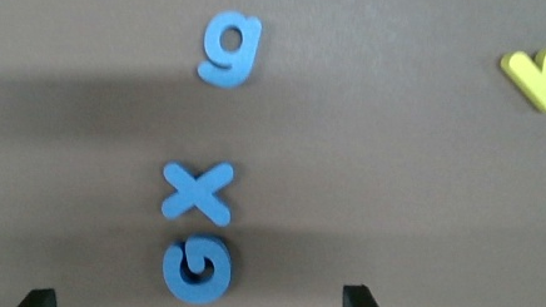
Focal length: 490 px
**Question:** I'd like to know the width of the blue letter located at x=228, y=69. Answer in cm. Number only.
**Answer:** 2.2

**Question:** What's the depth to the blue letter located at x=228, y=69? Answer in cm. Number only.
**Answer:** 21.2

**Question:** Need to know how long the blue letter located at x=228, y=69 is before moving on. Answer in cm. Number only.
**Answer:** 3.3

